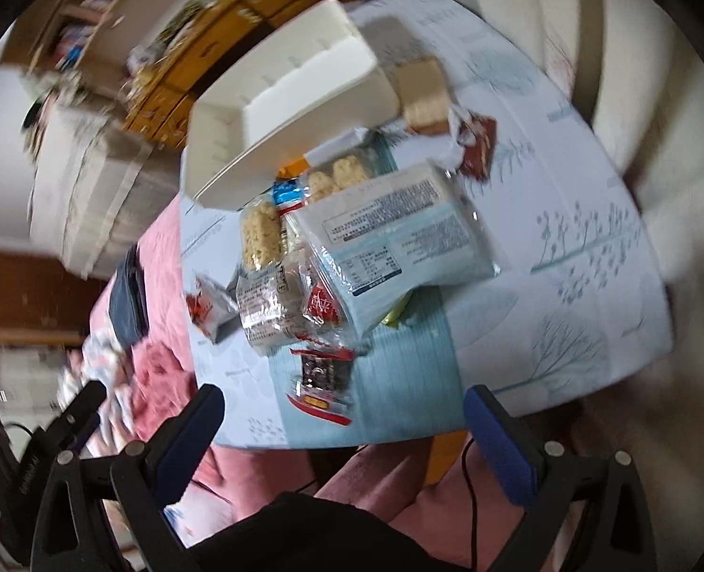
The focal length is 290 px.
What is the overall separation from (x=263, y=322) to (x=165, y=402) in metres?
0.67

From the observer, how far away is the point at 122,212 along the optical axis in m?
1.31

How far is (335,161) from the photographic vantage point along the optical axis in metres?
0.29

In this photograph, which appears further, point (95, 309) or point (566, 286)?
point (95, 309)

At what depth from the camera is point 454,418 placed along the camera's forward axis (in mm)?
239

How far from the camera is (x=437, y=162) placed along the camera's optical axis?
0.859 ft

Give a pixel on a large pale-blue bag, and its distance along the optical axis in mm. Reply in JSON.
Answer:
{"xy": [400, 247], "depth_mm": 234}

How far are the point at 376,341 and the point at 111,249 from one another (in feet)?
7.15

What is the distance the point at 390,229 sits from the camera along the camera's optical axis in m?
0.24

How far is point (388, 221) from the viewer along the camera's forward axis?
0.24 metres

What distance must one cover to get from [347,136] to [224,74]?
303 millimetres

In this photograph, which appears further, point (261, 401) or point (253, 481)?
point (253, 481)

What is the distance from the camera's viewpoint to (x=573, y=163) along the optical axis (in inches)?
7.93

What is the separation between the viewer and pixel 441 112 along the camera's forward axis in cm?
25.9

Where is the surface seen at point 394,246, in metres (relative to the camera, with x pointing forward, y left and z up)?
(0.235, -0.035, 0.033)

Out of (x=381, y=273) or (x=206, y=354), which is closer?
(x=381, y=273)

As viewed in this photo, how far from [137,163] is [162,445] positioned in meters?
1.61

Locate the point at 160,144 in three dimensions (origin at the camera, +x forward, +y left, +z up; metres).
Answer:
(1.127, 0.979, 0.755)
